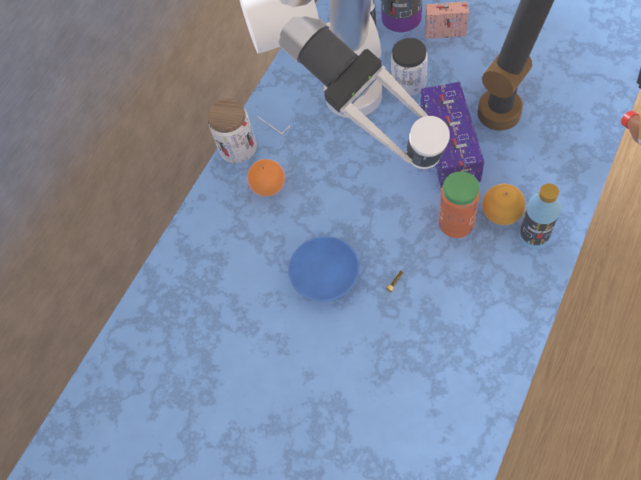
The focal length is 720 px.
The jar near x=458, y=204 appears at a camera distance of 4.0 ft.
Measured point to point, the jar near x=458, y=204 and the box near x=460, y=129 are 0.7 ft apart.
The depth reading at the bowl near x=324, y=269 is 4.3 ft.
